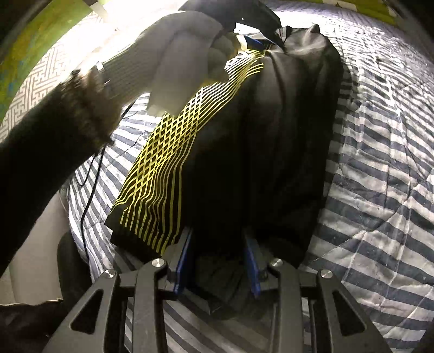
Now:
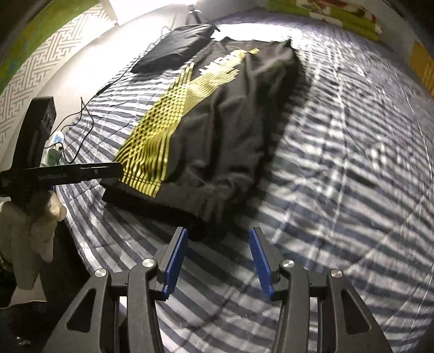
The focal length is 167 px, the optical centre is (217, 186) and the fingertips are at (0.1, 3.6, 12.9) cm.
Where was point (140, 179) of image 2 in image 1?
[147, 227]
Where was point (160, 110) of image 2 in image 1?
[171, 125]
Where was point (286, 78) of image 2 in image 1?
[330, 73]
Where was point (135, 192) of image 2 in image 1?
[142, 243]
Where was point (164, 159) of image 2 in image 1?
[177, 200]
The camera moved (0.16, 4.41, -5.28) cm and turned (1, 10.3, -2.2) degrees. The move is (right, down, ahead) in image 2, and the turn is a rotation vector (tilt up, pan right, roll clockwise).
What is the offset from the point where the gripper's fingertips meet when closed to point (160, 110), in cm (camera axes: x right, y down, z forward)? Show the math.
In image 1: (171, 125)
Lens distortion: too large to triangulate
Depth by eye ≈ 22.4 cm
Right of the camera ≈ -8.5 cm
Down from the camera ≈ -11.4 cm
From the fingertips = (right, down, depth) - fingertips = (-8.5, -11.4, 22.4) - (0.1, 3.6, 12.9) = (-8.6, -15.0, 9.5) cm
If I closed now, would that point be between the fingertips? no
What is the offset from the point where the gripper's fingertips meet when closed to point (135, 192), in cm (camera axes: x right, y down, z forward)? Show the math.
In image 1: (142, 243)
Lens distortion: too large to triangulate
Depth by eye ≈ 16.3 cm
Right of the camera ≈ -8.7 cm
Down from the camera ≈ 0.7 cm
From the fingertips = (right, down, depth) - fingertips = (-8.7, 0.7, 16.3) - (0.1, 3.6, 12.9) = (-8.8, -2.9, 3.4) cm
If I closed now, would that point be between the fingertips? no
